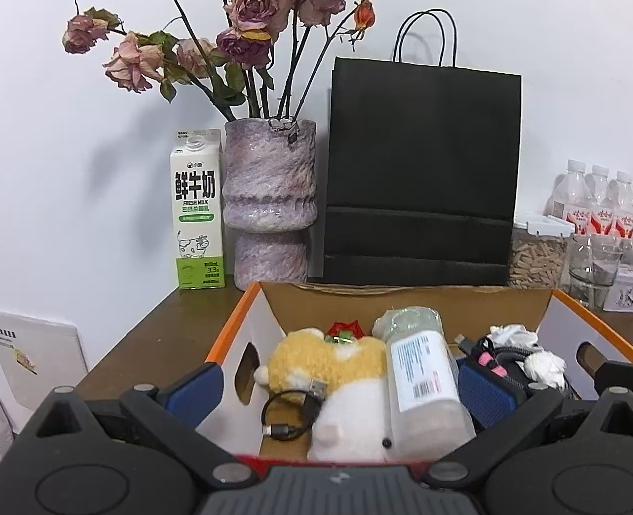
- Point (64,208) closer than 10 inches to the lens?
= no
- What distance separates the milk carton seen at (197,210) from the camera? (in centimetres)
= 51.1
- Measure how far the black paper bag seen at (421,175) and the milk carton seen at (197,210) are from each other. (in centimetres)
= 31.3
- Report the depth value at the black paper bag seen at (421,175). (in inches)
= 18.0
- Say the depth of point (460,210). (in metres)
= 0.460
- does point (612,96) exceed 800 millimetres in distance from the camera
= no
